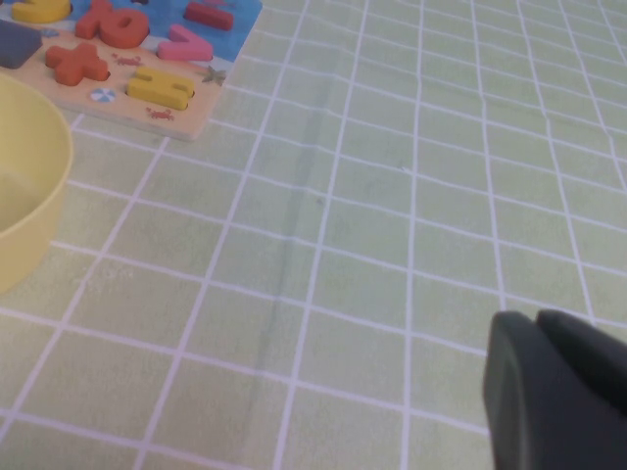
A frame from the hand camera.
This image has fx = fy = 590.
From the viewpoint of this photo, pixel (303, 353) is 0.27 m away.
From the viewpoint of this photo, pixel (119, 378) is 0.24 m away.
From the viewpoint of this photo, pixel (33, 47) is 0.38 m away.
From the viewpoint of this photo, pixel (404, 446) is 0.24 m away.
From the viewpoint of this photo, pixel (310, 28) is 0.48 m away.
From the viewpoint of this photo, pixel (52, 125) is 0.29 m away.
